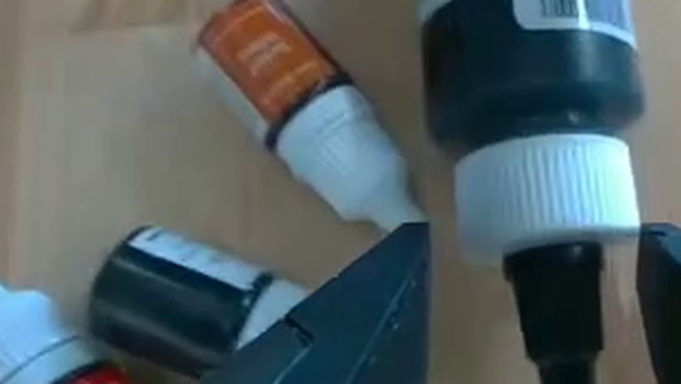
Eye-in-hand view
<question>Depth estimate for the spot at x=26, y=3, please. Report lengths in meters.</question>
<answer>0.152 m.</answer>
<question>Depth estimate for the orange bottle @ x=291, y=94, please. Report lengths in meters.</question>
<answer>0.120 m.</answer>
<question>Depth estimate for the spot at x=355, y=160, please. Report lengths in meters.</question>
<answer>0.119 m.</answer>
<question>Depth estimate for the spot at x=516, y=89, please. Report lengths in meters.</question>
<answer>0.093 m.</answer>
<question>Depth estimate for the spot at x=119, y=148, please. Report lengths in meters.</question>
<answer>0.141 m.</answer>
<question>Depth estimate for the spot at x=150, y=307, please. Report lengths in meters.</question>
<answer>0.115 m.</answer>
